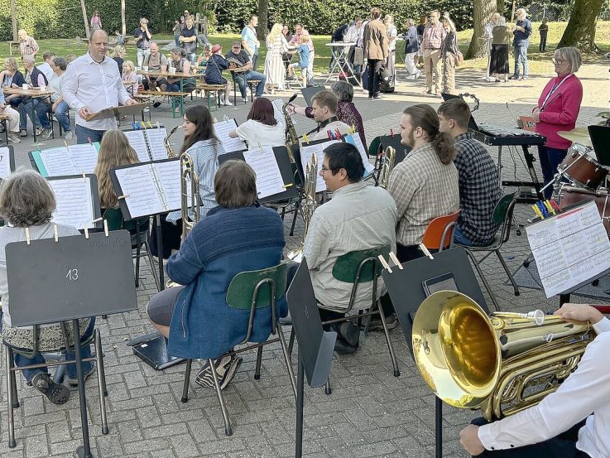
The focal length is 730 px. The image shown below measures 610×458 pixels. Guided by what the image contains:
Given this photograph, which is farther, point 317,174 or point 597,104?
point 597,104

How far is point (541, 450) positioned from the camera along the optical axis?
2740mm

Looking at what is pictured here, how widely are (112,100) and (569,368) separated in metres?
6.41

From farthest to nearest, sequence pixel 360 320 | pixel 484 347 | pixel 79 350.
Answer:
pixel 360 320 → pixel 79 350 → pixel 484 347

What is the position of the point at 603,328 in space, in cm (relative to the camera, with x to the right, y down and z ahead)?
(111, 37, 271)

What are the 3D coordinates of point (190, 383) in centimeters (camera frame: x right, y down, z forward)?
(-71, 95, 450)

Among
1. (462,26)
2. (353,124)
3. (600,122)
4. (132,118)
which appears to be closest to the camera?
(353,124)

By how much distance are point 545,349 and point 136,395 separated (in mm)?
2612

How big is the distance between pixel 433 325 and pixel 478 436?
1.45ft

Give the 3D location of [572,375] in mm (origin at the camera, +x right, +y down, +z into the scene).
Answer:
(890, 488, 2431)

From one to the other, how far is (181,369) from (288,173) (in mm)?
2053

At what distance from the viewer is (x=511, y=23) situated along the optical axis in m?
30.8

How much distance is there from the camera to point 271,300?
402cm

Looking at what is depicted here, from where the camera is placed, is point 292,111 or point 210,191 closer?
point 210,191

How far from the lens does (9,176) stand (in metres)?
3.89

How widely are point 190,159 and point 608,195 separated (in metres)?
3.50

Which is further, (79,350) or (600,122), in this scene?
(600,122)

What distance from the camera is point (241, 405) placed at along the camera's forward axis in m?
4.26

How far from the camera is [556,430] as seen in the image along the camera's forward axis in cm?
251

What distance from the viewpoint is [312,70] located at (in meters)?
21.4

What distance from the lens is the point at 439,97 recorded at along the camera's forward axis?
16.6 meters

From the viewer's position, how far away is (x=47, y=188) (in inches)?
154

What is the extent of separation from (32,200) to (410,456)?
238 cm
